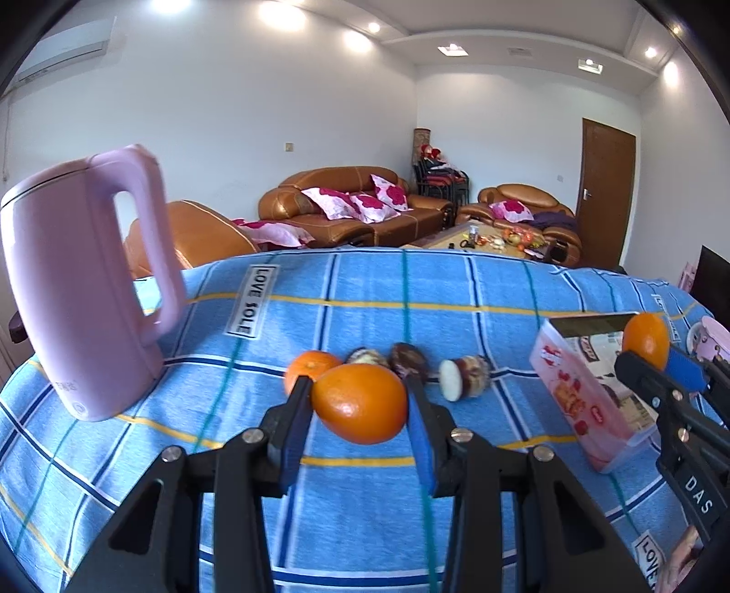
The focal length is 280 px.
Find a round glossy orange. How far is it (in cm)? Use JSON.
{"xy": [313, 363], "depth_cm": 19.5}
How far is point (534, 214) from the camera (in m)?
2.71
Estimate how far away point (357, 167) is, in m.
2.73
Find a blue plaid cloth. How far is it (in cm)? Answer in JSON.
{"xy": [348, 526], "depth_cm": 12.0}
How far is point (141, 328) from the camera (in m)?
0.19
